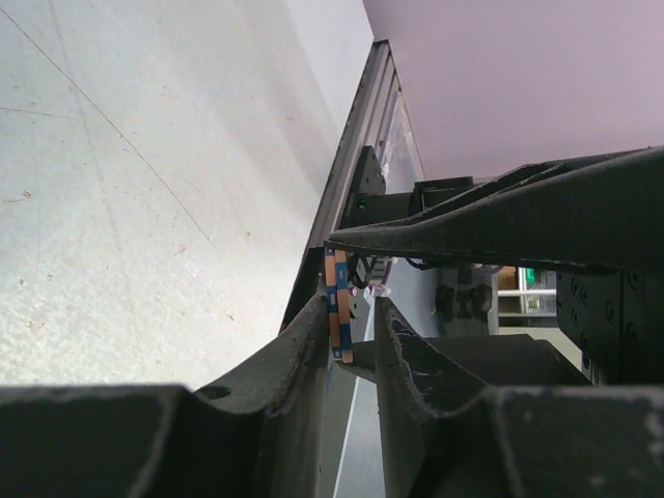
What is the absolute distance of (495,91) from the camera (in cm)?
65.7

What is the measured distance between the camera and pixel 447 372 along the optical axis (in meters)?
0.08

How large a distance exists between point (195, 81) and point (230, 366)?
177 millimetres

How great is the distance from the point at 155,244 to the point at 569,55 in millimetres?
605

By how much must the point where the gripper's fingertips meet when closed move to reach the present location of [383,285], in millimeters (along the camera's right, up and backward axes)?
(57, -27, -394)

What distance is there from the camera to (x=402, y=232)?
5.14 inches

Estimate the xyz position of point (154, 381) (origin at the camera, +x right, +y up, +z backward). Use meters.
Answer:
(-0.090, -0.067, -0.230)

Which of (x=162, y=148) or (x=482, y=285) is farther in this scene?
(x=482, y=285)

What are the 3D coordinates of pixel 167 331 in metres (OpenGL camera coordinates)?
(-0.087, -0.044, -0.241)

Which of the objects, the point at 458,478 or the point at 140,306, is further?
the point at 140,306

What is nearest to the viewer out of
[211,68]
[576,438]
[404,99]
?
[576,438]

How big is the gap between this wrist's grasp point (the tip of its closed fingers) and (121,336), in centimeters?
12.6

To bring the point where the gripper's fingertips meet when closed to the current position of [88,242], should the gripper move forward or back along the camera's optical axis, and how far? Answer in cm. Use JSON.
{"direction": "forward", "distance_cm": 5.3}

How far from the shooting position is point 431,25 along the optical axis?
0.60 m

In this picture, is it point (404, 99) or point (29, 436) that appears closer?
point (29, 436)

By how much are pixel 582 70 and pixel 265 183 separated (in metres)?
0.52

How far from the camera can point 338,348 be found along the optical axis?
0.463 ft

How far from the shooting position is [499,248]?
104 millimetres

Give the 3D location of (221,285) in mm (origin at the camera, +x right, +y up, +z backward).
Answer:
(-69, -23, -283)

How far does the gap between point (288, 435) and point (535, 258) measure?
0.214 ft

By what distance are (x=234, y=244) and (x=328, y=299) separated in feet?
0.57

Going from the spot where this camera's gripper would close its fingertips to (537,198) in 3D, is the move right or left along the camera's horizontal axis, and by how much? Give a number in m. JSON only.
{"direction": "right", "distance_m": 0.038}

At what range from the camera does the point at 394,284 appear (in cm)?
60.9

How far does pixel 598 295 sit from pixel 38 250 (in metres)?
0.20

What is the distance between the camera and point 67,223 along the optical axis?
19.4cm

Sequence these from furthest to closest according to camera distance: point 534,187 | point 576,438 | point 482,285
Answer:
1. point 482,285
2. point 534,187
3. point 576,438

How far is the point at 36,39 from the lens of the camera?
7.33 inches
